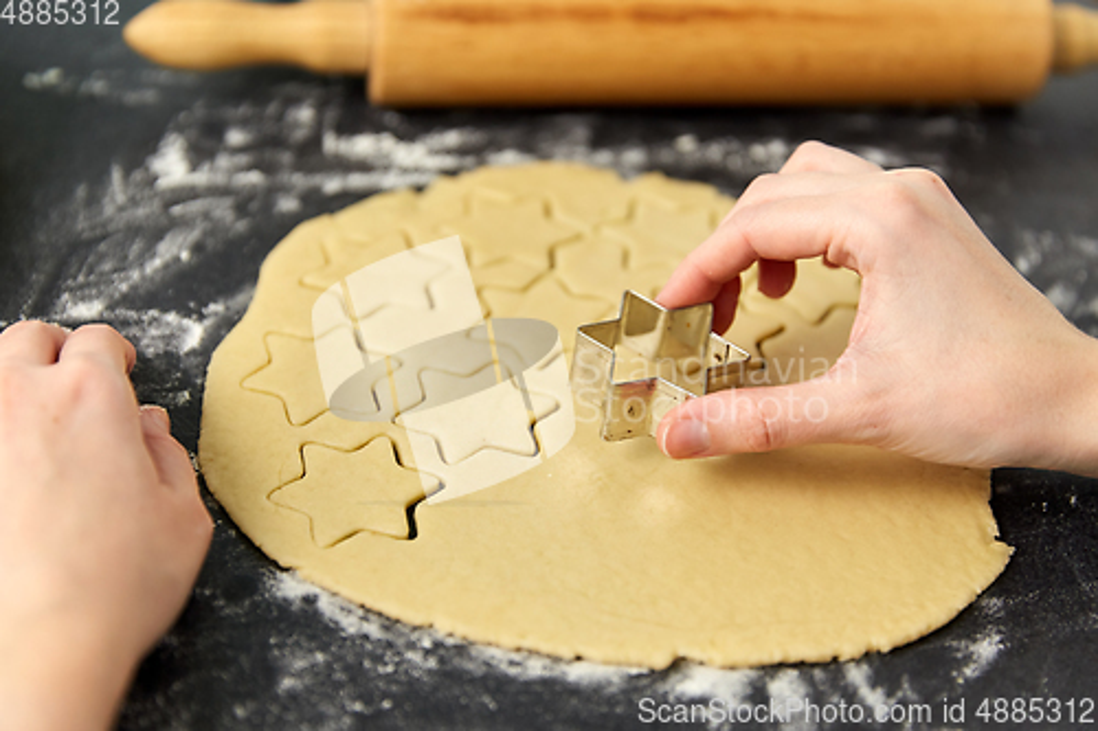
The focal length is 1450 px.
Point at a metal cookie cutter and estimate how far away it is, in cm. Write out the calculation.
Position in the image: (651, 363)
Endpoints: (572, 385), (734, 345)
Size in pixels = √((734 - 572)² + (385 - 345)²) = 167 px
Real size ≈ 5.9 cm
Distance = focal length · real size / size in pixels = 1450 · 5.9 / 167 = 51.2 cm
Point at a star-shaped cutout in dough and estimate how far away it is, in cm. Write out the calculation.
Position in the image: (352, 492)
Endpoints: (271, 497), (422, 488)
Size in pixels = √((422 - 271)² + (497 - 488)²) = 151 px
Real size ≈ 4.9 cm
Distance = focal length · real size / size in pixels = 1450 · 4.9 / 151 = 47.1 cm
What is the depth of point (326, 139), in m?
0.664
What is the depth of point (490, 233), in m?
0.590
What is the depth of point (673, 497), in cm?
47.3
